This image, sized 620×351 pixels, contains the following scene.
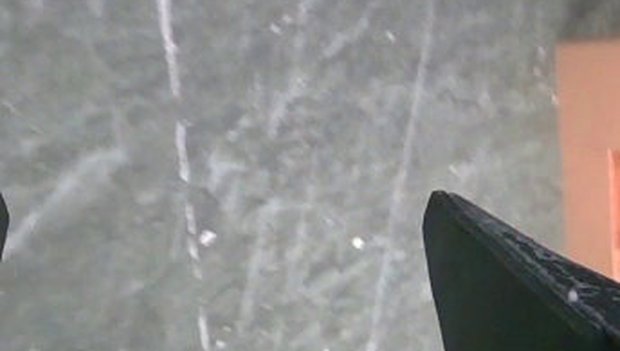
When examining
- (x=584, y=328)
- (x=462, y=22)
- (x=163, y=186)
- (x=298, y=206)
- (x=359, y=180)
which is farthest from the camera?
(x=462, y=22)

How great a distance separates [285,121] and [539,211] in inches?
10.32

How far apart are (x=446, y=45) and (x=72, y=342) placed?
30.8 centimetres

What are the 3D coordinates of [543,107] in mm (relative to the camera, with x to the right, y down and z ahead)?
(177, -53, 608)

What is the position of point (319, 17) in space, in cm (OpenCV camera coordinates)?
(0.5, -9.3, 45.4)

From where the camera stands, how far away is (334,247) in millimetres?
479

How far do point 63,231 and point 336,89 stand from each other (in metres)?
0.185

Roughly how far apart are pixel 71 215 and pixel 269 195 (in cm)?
11.9

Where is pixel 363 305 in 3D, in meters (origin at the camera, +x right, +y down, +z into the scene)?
(0.032, 0.080, 0.500)

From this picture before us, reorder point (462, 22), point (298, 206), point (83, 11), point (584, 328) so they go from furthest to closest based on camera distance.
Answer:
1. point (462, 22)
2. point (298, 206)
3. point (83, 11)
4. point (584, 328)

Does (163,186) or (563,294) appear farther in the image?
(163,186)

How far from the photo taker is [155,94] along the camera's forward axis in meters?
0.388

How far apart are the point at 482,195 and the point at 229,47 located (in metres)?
0.240

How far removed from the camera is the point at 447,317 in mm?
137

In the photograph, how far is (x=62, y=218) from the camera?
0.362 m

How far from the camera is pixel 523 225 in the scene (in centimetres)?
60.5

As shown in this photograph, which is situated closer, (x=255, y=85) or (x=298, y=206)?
(x=255, y=85)

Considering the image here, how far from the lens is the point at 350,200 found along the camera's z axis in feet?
1.589

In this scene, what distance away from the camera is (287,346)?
1.519ft

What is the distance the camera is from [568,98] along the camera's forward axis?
0.612 m

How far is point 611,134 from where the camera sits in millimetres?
592

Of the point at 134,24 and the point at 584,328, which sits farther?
the point at 134,24

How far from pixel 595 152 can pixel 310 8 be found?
27.5cm
